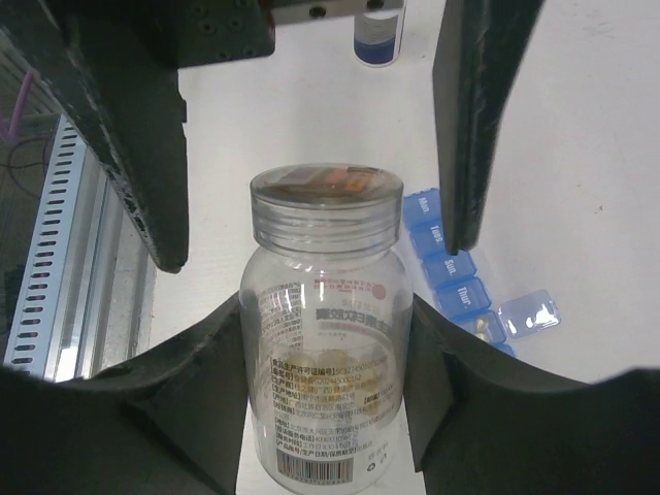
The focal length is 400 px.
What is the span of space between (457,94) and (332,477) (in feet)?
0.368

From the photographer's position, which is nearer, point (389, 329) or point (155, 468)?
point (155, 468)

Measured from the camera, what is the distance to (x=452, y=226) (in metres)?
0.119

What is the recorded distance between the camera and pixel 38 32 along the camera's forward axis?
3.71 inches

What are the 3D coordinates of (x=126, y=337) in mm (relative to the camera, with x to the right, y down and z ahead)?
(-178, 76, 346)

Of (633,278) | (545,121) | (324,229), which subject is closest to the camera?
(324,229)

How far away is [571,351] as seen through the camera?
322 millimetres

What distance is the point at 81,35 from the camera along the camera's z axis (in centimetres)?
9.6

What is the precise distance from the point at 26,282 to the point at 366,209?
406 mm

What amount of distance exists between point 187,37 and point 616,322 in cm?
36.8

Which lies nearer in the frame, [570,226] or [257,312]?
[257,312]

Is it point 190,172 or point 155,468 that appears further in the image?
point 190,172

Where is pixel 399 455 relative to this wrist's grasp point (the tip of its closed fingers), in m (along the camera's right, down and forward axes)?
(0.053, 0.138, 0.153)

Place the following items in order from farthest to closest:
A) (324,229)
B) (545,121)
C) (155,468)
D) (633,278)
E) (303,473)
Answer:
(545,121)
(633,278)
(303,473)
(324,229)
(155,468)

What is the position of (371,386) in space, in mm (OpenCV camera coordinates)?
(11, 36, 107)

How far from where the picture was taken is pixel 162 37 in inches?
5.39

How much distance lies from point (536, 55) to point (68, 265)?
522 millimetres

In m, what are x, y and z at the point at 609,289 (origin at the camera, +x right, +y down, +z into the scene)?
(0.237, 0.033, 0.338)

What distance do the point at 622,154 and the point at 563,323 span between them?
18.4 centimetres

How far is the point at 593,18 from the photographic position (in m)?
0.444

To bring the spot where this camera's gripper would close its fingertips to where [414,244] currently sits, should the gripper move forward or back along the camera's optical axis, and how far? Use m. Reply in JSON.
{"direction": "forward", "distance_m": 0.200}

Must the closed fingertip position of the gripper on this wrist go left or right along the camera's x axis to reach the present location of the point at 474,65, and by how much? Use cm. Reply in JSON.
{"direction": "right", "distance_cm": 3.5}

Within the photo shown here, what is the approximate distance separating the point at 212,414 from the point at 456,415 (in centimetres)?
5.3

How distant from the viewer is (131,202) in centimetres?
11.7

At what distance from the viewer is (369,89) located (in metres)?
0.423

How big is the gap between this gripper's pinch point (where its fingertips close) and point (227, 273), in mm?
229

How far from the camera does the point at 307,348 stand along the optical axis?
10.0 centimetres
